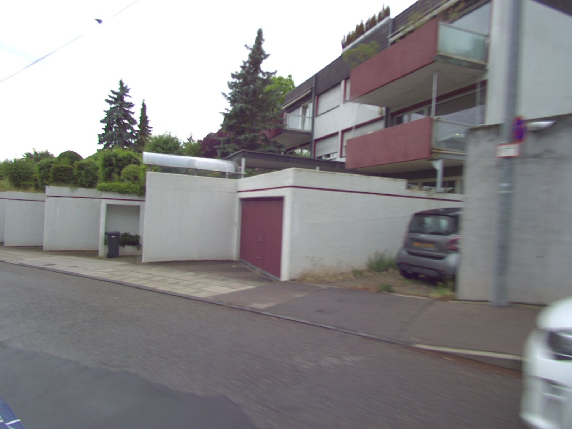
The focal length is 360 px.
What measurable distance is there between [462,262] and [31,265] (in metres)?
11.4

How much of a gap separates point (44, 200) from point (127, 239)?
7647 mm

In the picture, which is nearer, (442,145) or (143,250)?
(442,145)

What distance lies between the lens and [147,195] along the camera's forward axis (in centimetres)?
1111

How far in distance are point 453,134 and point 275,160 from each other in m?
6.13

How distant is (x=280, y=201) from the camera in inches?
368

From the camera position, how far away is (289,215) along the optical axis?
8.45 meters

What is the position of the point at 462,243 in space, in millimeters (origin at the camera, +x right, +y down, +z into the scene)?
(3182, 520, 6651)

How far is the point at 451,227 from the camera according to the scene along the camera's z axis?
6.85 m

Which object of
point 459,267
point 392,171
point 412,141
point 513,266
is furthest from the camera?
point 392,171

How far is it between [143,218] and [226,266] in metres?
4.77

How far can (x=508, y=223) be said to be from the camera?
5.42 meters

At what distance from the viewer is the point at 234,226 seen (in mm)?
12302

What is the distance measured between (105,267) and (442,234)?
27.4 feet

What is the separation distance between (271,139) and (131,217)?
29.5ft

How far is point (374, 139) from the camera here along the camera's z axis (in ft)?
41.3

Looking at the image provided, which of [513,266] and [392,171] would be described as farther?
[392,171]

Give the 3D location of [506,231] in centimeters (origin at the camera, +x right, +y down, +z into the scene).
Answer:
(334, 25, 562)

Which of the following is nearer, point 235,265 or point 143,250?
point 235,265

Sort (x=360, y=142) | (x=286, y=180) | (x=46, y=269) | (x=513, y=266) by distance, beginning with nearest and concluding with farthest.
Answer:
(x=513, y=266) → (x=286, y=180) → (x=46, y=269) → (x=360, y=142)

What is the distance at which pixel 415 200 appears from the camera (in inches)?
378

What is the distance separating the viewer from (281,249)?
29.9 ft

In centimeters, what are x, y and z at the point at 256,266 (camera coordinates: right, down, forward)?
(-90, 150, 1060)
